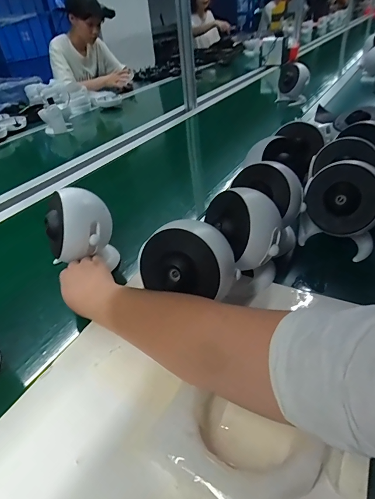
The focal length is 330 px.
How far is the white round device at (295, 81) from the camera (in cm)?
129.3
